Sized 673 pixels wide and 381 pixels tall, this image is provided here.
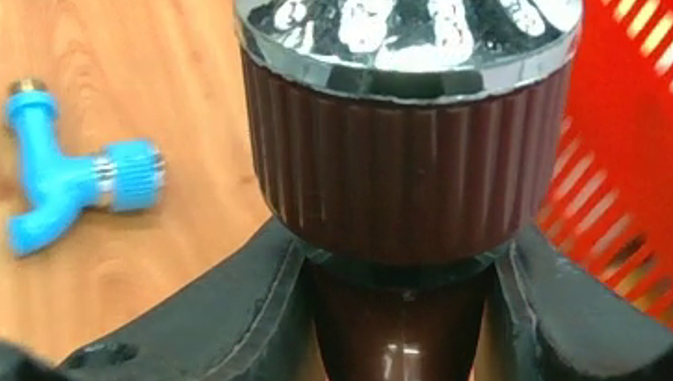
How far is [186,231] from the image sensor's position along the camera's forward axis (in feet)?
1.523

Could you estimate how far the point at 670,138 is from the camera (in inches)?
16.83

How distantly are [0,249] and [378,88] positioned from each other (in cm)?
37.7

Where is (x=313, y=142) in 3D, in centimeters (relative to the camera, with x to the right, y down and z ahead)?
(-0.2, -0.5, 8.2)

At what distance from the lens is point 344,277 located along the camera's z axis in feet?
0.321

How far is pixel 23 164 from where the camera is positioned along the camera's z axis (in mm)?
429

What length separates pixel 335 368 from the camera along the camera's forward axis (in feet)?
0.354

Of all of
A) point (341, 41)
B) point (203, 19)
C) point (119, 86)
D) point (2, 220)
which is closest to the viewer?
point (341, 41)

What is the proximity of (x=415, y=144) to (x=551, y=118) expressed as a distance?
0.68 inches

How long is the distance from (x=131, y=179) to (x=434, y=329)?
350 millimetres

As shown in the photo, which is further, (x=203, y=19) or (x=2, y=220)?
(x=203, y=19)

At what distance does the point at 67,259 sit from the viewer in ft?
1.383

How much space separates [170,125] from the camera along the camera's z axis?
513mm

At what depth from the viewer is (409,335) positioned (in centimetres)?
10.1

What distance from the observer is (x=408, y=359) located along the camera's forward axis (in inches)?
4.03

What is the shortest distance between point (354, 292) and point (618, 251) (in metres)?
0.407

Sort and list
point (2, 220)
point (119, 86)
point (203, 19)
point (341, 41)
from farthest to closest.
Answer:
point (203, 19) → point (119, 86) → point (2, 220) → point (341, 41)

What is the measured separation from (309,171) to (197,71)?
1.590 feet

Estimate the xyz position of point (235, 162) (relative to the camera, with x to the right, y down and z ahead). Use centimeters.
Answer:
(-6.3, -1.9, 51.4)

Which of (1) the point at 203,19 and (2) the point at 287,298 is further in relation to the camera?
(1) the point at 203,19

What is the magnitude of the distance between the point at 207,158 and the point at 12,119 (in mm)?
115

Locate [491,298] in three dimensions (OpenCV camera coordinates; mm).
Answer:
(19, 13, 98)
